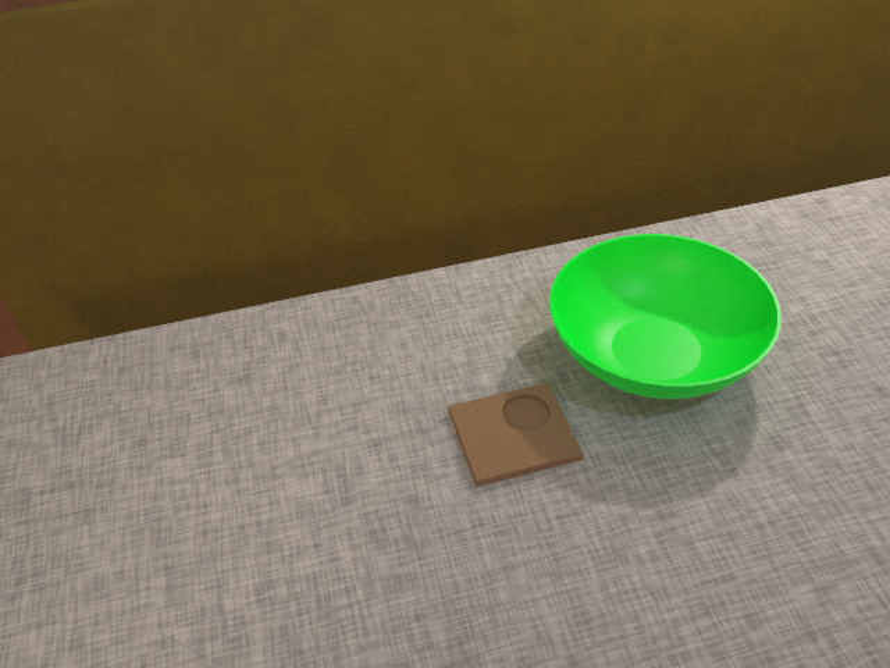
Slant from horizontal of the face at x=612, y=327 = 9°
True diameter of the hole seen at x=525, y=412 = 1.6 inches
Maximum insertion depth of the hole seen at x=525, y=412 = 0.2 inches
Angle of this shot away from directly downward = 46°
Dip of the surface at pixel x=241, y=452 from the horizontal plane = 0°
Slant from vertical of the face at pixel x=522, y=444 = 90°
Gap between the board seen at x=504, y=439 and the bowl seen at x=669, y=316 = 1.3 inches
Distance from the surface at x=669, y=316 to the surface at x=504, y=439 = 8.3 inches
